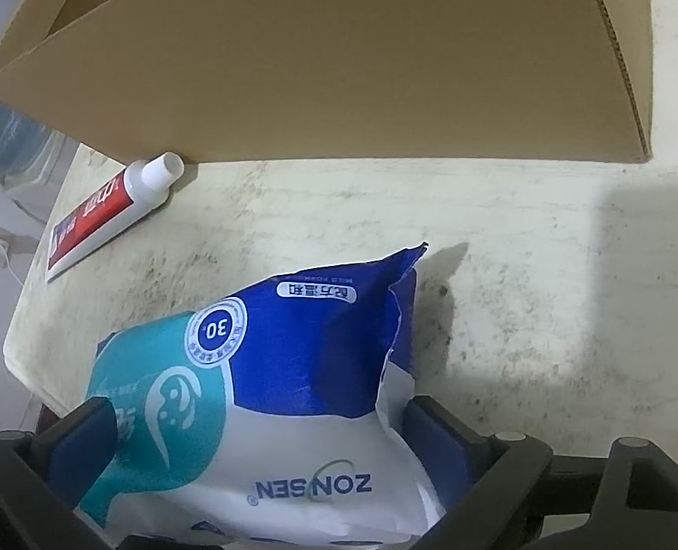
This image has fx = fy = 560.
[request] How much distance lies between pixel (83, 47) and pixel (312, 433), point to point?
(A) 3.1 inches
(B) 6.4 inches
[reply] (B) 6.4 inches
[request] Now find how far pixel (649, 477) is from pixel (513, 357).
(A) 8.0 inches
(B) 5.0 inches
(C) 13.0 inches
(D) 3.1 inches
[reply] (D) 3.1 inches
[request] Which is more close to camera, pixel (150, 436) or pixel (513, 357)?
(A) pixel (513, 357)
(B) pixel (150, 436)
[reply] (B) pixel (150, 436)
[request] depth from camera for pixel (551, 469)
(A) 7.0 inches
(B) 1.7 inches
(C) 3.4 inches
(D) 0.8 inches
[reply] (C) 3.4 inches
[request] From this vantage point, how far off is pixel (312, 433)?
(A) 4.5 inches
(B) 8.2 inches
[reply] (A) 4.5 inches
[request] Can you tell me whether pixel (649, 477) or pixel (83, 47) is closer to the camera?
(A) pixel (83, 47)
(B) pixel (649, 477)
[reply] (B) pixel (649, 477)
